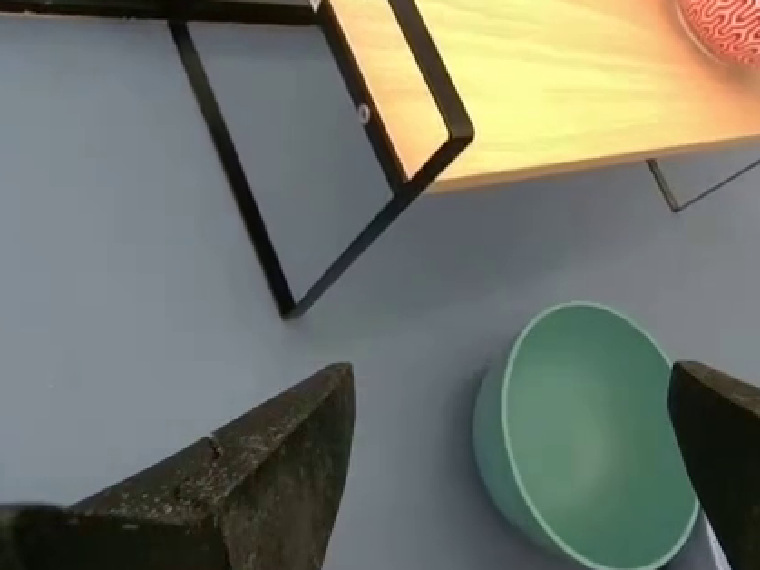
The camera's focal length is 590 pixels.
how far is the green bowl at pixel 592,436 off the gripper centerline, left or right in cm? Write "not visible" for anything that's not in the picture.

7.7 centimetres right

